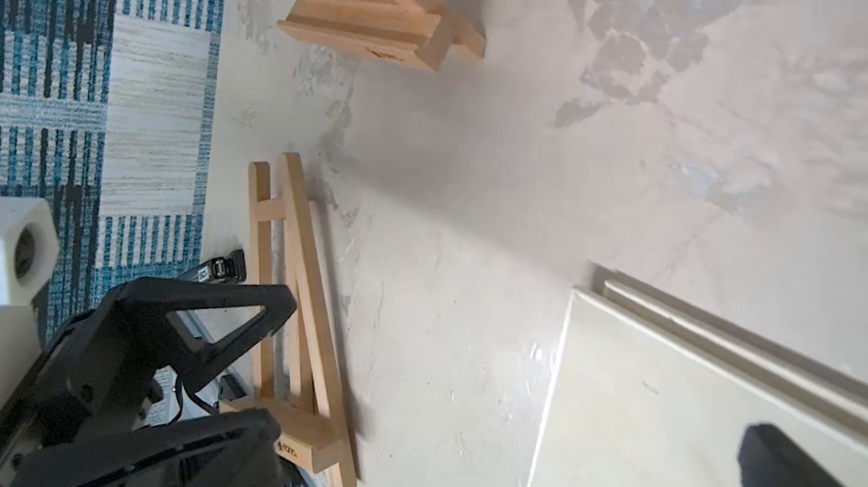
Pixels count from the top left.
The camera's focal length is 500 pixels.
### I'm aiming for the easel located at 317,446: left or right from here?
left

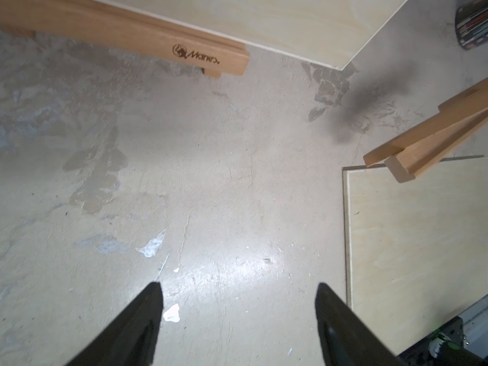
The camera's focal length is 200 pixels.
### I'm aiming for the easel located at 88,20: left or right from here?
left

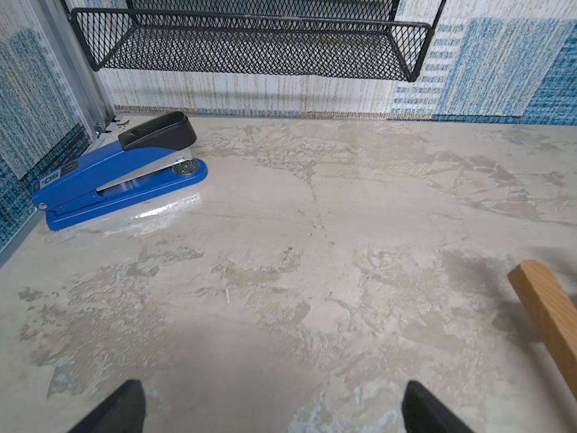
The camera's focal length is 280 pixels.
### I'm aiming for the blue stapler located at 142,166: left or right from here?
left

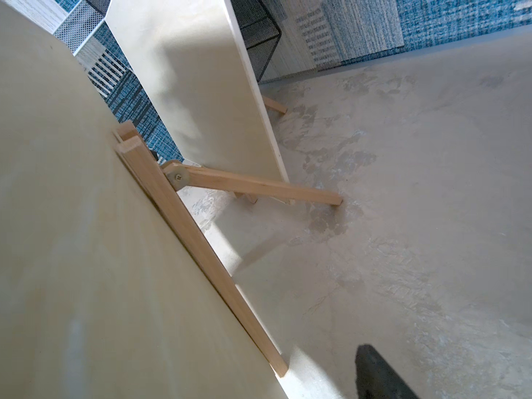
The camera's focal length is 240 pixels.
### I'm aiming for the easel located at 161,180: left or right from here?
left

